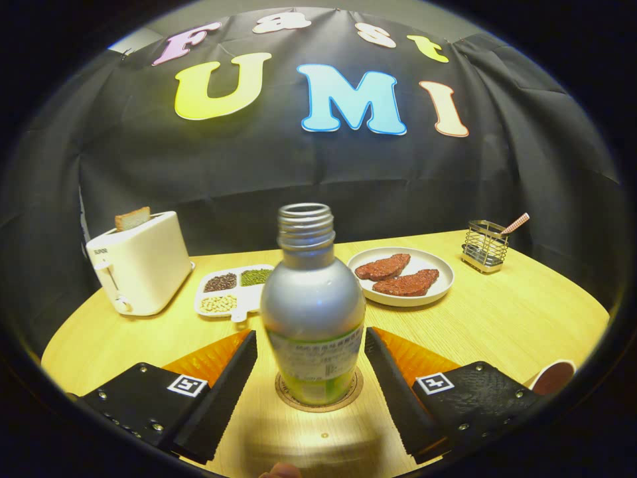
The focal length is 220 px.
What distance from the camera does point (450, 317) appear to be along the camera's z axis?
253 millimetres

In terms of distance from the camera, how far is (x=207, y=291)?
0.331 meters

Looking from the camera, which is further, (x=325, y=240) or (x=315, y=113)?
(x=315, y=113)

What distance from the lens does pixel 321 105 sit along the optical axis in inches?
19.84

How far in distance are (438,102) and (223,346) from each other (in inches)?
37.81

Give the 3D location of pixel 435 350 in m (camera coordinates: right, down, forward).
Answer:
(0.143, 0.151, 0.201)

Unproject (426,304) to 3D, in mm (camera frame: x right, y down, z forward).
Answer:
(165, 112, 288)

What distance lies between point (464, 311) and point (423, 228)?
0.473 metres

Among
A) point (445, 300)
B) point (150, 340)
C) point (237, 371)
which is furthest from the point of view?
point (445, 300)

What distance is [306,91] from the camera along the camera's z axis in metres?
0.482

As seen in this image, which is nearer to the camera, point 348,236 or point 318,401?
point 318,401

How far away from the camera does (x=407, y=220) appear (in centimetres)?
66.0

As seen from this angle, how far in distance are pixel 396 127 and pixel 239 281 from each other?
658 mm

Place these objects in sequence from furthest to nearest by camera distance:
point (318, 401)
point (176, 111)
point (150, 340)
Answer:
point (176, 111)
point (150, 340)
point (318, 401)

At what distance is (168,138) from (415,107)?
0.779 m

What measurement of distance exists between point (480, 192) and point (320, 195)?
27.00 inches

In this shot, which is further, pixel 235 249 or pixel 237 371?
pixel 235 249

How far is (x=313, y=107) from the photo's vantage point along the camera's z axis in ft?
1.649

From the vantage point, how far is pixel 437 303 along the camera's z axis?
0.937 ft

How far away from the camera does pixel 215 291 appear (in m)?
0.334

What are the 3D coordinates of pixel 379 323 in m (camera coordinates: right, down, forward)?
(0.082, 0.128, 0.261)

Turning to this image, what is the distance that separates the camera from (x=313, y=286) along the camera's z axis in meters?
0.099

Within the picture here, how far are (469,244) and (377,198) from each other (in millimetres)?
303
